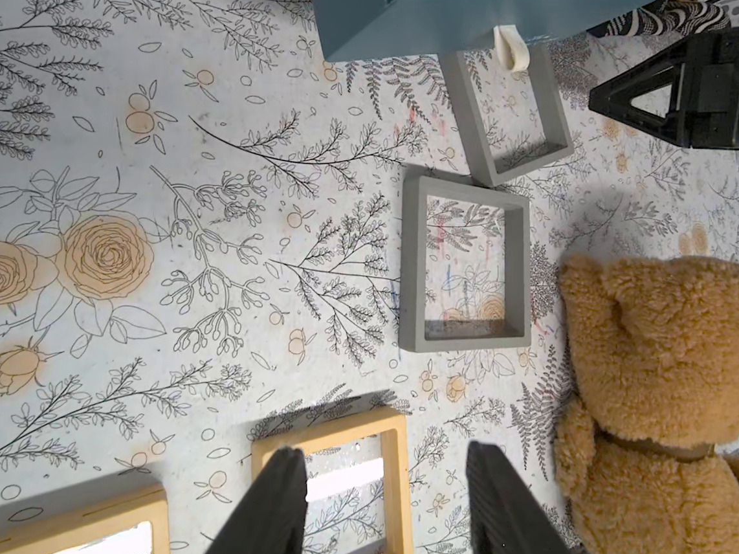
From the camera's view, the hand is located, with respect to the grey box located at (x=417, y=340), on the left.
The sideways direction that takes the gripper toward the brown teddy bear is right.
